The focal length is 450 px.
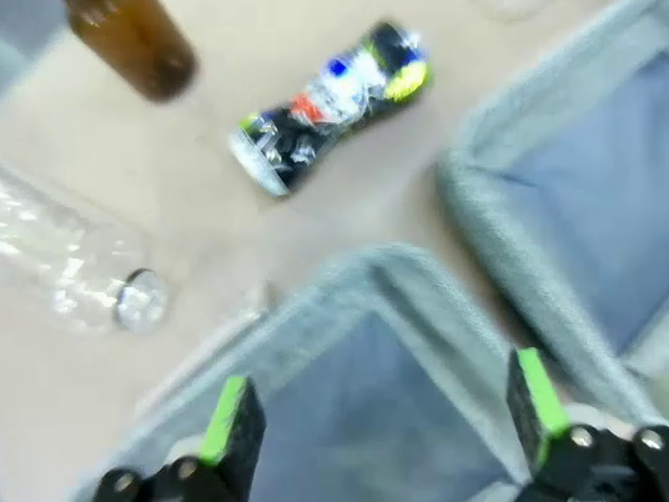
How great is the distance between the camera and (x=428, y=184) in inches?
12.04

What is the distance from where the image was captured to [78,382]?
0.308 metres

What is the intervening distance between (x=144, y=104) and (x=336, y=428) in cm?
28.3

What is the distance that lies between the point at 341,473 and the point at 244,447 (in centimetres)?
20.3

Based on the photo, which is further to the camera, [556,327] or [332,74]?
[332,74]

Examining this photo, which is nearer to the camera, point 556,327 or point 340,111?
point 556,327

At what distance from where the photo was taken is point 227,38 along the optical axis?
32.6 centimetres

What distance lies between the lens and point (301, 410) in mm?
295

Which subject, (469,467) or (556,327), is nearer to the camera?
(556,327)

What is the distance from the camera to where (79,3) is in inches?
8.09

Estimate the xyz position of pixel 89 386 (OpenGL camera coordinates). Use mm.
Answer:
(-193, -105, -307)

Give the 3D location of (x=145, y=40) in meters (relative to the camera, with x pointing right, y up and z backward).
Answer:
(-0.121, 0.132, -0.248)

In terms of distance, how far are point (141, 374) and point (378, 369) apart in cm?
17.3

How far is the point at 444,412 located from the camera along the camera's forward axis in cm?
28.9

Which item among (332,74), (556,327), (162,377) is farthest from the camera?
(162,377)

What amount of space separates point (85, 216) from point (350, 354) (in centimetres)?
22.8

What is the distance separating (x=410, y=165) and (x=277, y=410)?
0.192 meters

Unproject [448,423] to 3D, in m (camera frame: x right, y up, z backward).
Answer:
(0.077, -0.119, -0.288)

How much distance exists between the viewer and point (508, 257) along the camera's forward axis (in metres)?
0.217

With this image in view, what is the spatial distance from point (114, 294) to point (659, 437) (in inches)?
11.63

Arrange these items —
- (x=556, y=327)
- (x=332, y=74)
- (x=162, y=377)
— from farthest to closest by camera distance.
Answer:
(x=162, y=377) → (x=332, y=74) → (x=556, y=327)

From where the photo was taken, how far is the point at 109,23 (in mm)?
219

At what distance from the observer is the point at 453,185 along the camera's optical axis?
224 millimetres
